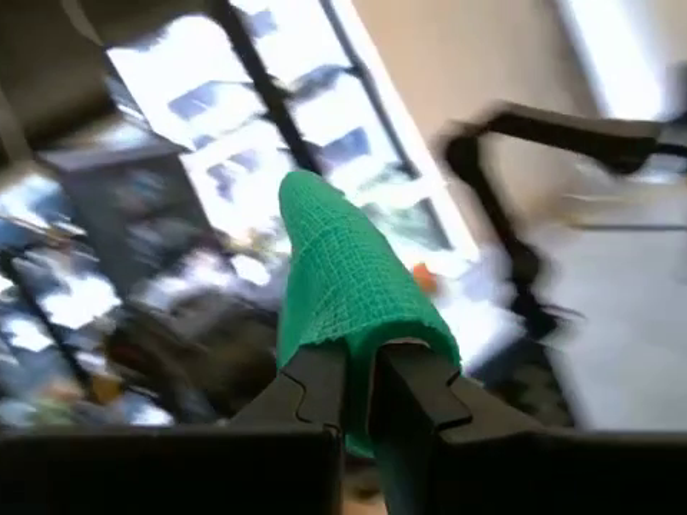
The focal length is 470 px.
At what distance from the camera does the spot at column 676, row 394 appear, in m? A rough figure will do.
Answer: 1.6 m.
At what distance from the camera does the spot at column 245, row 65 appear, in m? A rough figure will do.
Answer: 3.2 m.
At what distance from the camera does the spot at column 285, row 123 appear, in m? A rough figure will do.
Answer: 3.4 m.
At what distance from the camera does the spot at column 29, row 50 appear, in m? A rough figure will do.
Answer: 2.9 m.
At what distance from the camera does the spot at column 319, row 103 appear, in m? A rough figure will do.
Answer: 3.5 m.
